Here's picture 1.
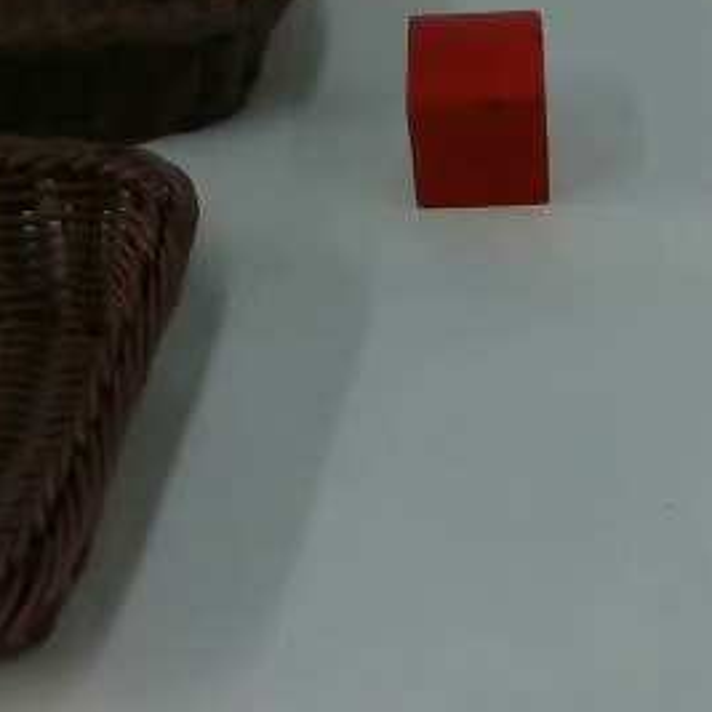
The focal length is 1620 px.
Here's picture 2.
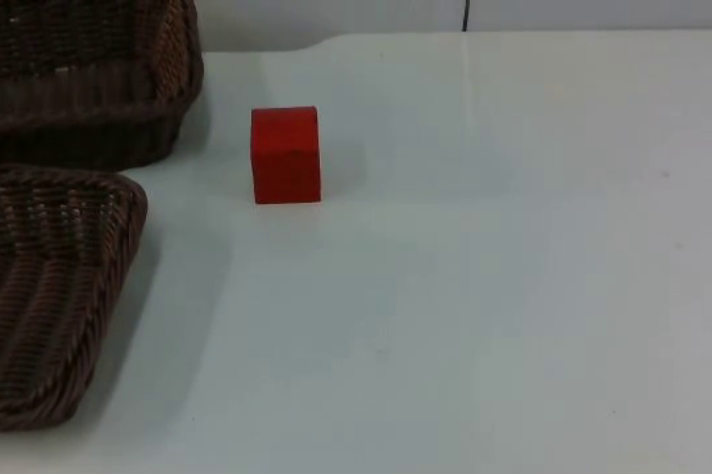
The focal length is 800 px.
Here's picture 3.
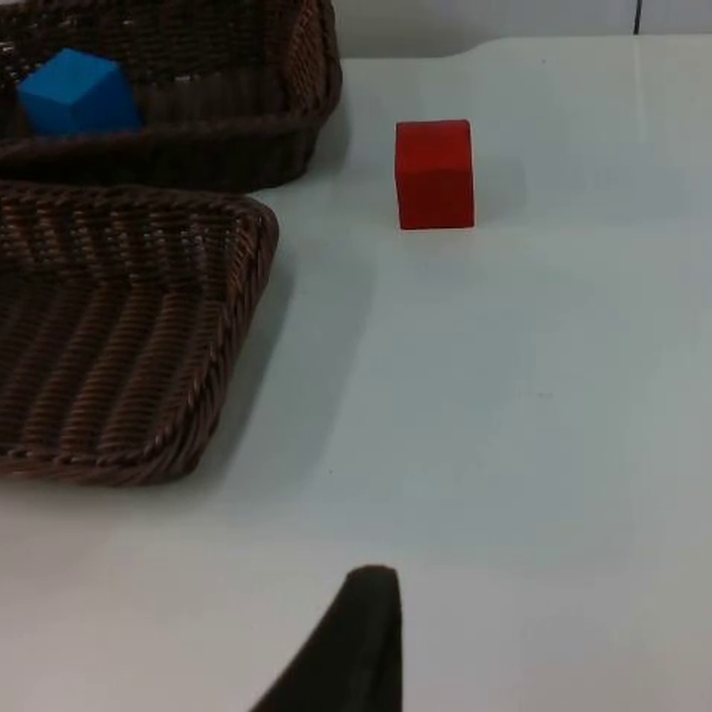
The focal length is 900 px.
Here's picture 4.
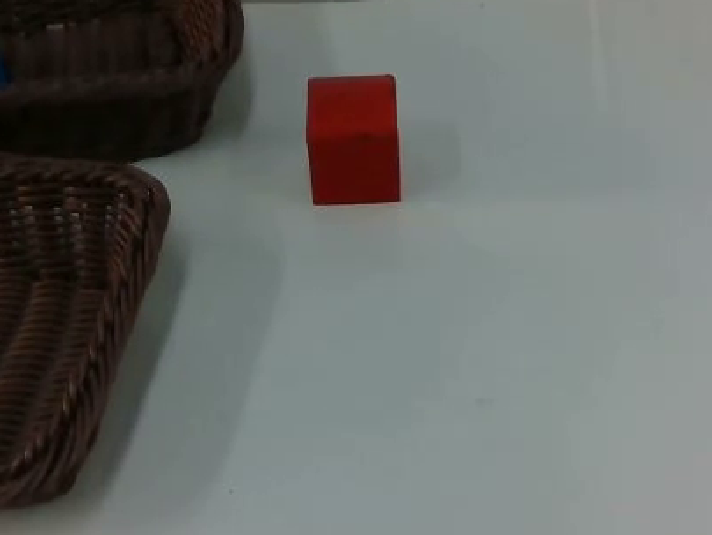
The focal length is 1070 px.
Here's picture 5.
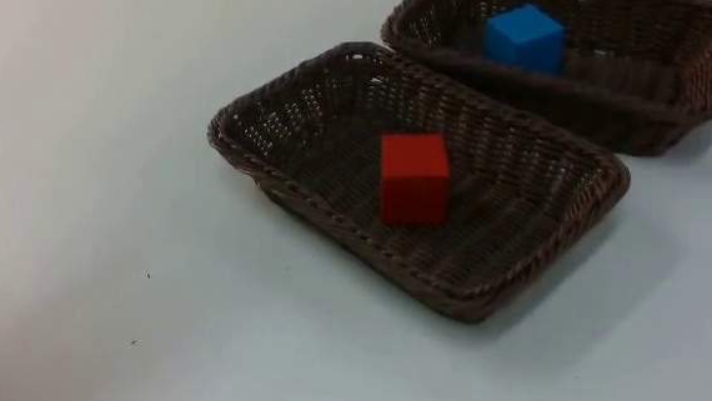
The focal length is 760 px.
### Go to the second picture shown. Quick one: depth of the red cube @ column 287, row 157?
Around 0.558 meters

